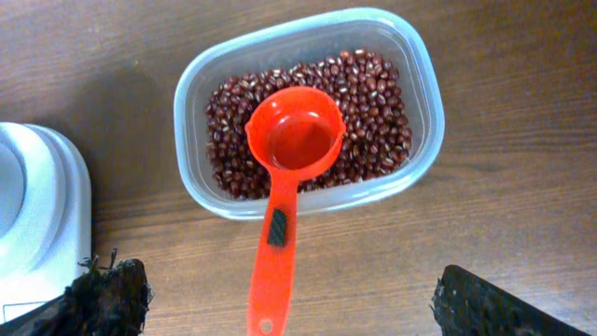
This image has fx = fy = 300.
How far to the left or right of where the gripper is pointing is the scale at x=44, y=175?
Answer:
Left 212 mm.
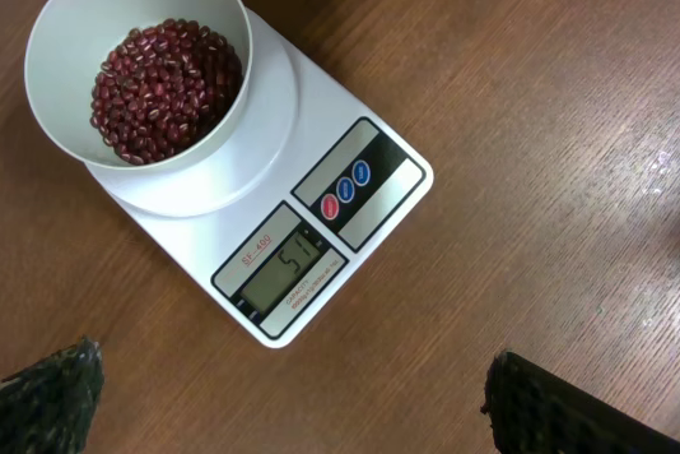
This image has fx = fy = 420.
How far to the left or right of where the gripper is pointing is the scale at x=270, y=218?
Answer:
Left 19 mm.
